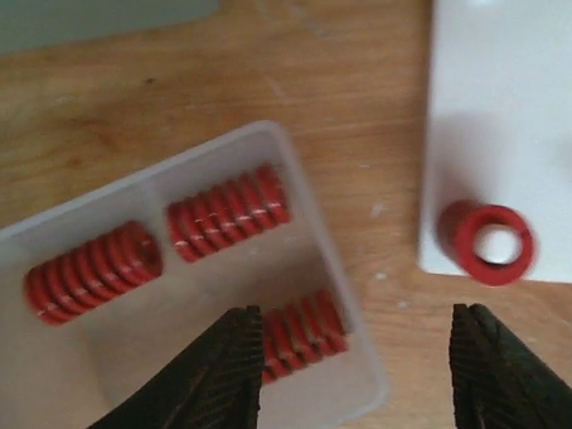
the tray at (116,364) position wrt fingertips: Left: 12 cm; down: 13 cm; forward: 10 cm.
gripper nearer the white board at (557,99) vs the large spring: The large spring.
